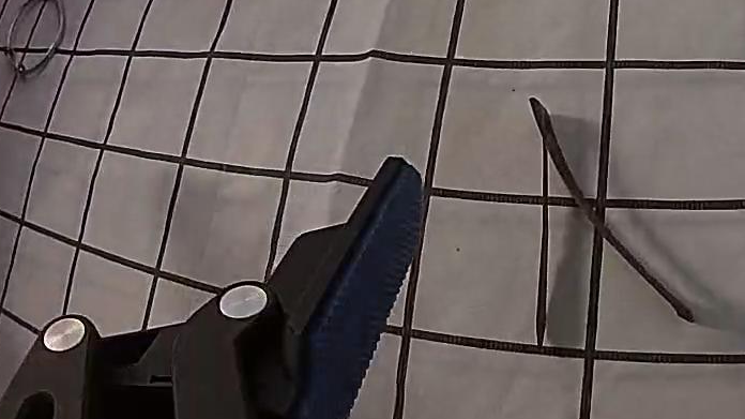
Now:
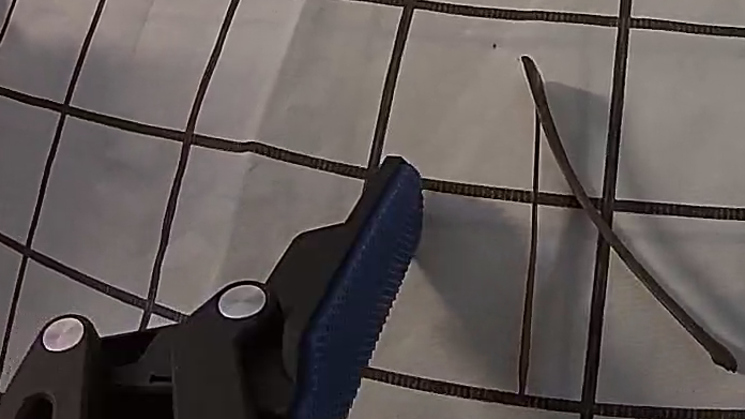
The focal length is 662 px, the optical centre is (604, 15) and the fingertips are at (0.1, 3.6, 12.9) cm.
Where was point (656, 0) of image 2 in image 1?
[635, 45]
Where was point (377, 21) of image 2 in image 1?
[424, 77]
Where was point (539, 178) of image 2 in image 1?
[547, 186]
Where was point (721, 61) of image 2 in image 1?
[686, 88]
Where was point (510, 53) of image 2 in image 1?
[523, 94]
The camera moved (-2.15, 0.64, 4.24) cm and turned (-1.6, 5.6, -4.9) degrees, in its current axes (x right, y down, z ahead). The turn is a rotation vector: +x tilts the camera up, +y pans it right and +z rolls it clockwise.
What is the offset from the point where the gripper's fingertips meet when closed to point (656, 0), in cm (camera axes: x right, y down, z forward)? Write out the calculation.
Match in image 1: (635, 45)
Lens distortion: small
Without the rotation = (635, 45) rotated by (1.6, -5.6, 4.9) degrees = (568, 26)
Disparity in x = 568 - 656 = -88 px
Pixels from centre = 568 - 604 = -36 px
Depth = (focal length * move right - pixels from centre * move ahead) / disparity = (662 * (-2.15) - (-36) * 4.24) / (-88) = (-1423.3 - (-152.64)) / (-88) = -1270.66 / (-88) = 14.4 cm
Right of the camera = (x - centre x) * depth / focal length = (656 - 604) * 14.4 / 662 = 1.1 cm
Down from the camera = (y - centre y) * depth / focal length = (0 - 15) * 14.4 / 662 = -0.3 cm
Offset = (right, down, depth) - fingertips = (1.1, -0.3, 14.4) - (0.1, 3.6, 12.9) = (1.0, -3.9, 1.5) cm
Between the fingers? no
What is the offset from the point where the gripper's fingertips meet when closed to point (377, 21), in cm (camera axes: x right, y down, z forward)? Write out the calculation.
Match in image 1: (424, 77)
Lens distortion: too large to triangulate
Depth by eye ~ 14.1 cm
Right of the camera ~ -5.1 cm
Down from the camera ~ 0.1 cm
Offset = (right, down, depth) - fingertips = (-5.1, 0.1, 14.1) - (0.1, 3.6, 12.9) = (-5.2, -3.5, 1.2) cm
Between the fingers? no
